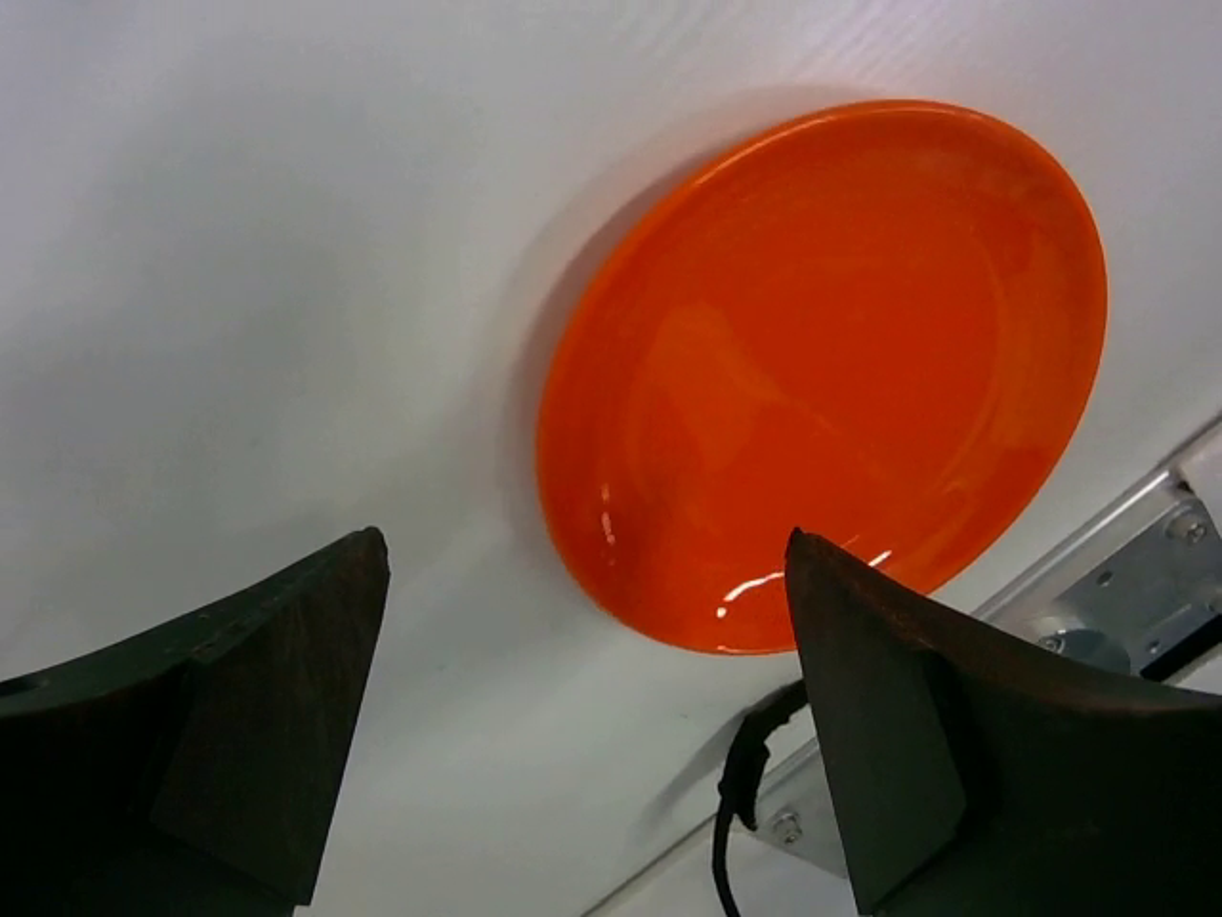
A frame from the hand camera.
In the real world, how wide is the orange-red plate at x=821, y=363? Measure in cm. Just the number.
15

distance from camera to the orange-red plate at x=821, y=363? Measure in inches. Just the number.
7

